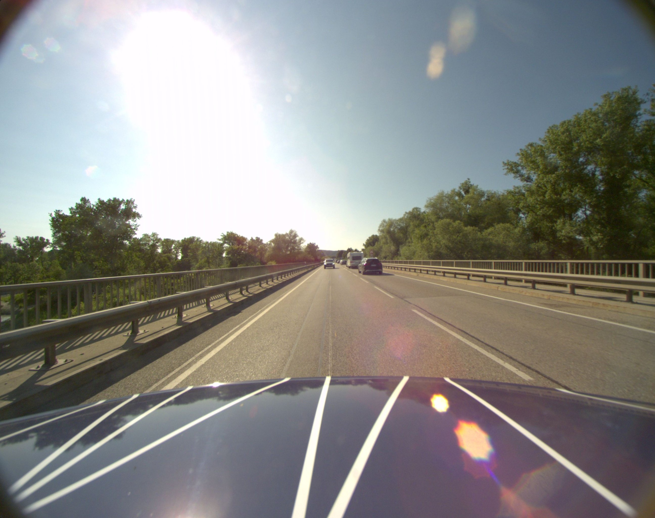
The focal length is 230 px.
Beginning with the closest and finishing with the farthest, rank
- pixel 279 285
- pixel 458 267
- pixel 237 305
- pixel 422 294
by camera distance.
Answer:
pixel 237 305 → pixel 422 294 → pixel 279 285 → pixel 458 267

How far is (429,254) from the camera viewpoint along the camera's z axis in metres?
24.7

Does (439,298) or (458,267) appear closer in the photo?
(439,298)

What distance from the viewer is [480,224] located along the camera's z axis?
35264mm

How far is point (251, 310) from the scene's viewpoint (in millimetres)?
7895

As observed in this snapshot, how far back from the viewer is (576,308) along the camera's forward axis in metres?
6.40

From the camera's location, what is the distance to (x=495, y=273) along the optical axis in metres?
11.9

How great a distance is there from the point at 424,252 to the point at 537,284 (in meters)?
17.4

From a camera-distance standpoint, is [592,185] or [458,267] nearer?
[458,267]

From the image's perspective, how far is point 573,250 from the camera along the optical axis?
46.0m

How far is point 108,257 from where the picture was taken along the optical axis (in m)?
68.7

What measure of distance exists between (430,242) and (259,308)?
26.7 m

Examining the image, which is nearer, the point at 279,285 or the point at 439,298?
the point at 439,298

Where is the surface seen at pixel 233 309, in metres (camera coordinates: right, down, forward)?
(-3.13, 1.58, 7.58)

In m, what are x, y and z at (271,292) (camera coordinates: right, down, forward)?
(-3.03, 1.63, 12.22)

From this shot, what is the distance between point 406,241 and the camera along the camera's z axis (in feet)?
213

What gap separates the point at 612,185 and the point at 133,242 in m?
118

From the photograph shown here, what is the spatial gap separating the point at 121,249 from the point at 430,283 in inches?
3568

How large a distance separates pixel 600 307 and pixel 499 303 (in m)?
2.26

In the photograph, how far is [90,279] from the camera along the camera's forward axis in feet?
165

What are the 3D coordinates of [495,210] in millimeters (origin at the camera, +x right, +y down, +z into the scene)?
(25477, -7768, 35215)

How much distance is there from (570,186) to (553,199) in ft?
10.1

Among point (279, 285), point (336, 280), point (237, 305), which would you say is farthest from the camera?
point (336, 280)
